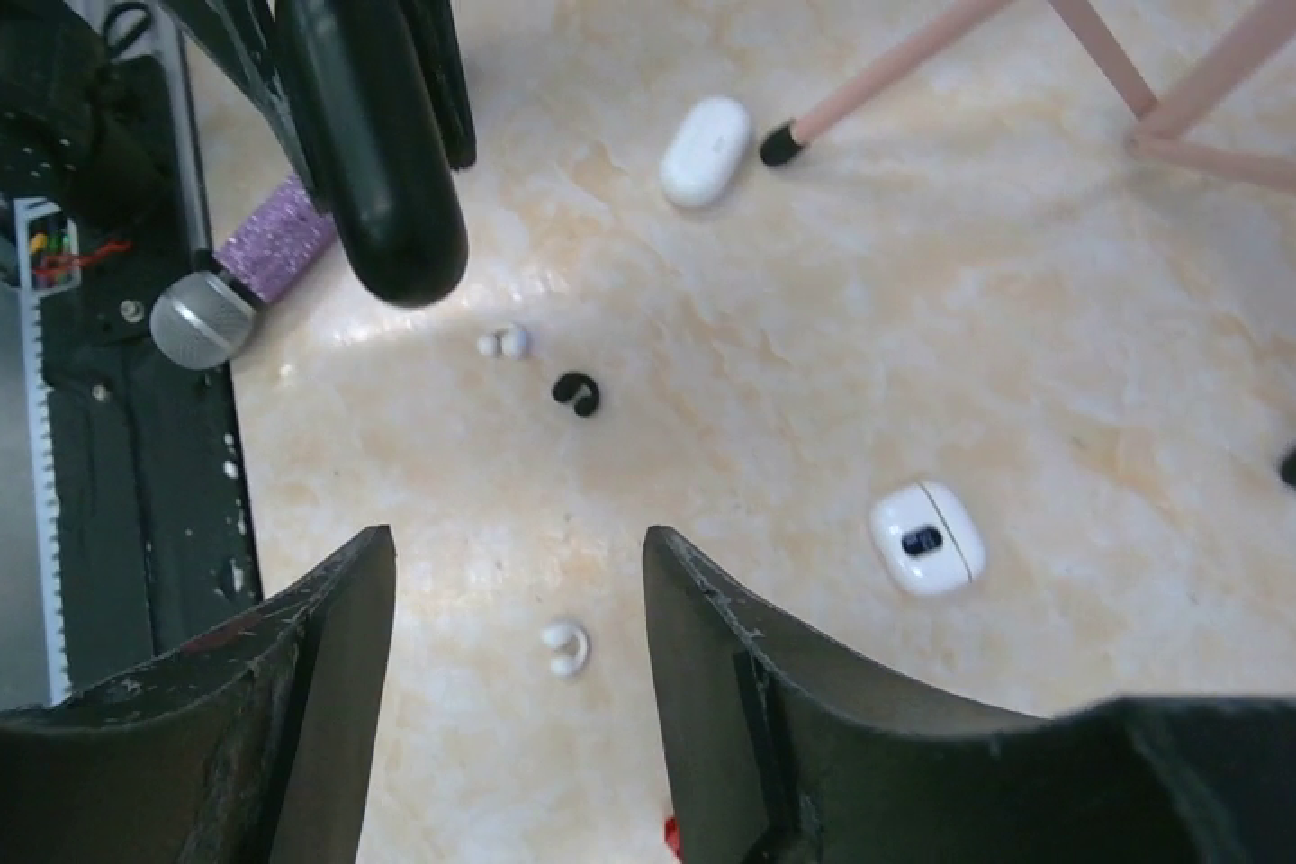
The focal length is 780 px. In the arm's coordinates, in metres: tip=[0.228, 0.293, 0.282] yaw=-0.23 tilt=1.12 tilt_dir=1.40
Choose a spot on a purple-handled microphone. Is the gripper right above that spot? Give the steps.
Purple-handled microphone: pixel (207, 306)
Where the gripper would land: (590, 603)
Gap right in the picture ≈ -0.208 m
Gap up in the picture ≈ 0.159 m
Picture right, in the arm's axes = (cos(yaw), sin(yaw)) = (cos(-0.23), sin(-0.23)) = (0.974, -0.228)
Picture up, in the arm's axes = (-sin(yaw), cos(yaw)) = (0.228, 0.974)
Move = gap right × picture right + gap up × picture up = -0.208 × (0.974, -0.228) + 0.159 × (0.228, 0.974) = (-0.166, 0.202) m
New position = tip + move = (0.228, 0.293) + (-0.166, 0.202) = (0.062, 0.495) m
Length of the move = √((-0.166)² + 0.202²) = 0.261 m
Lined up (within 0.02 m)? 0.261 ≥ 0.02, so no
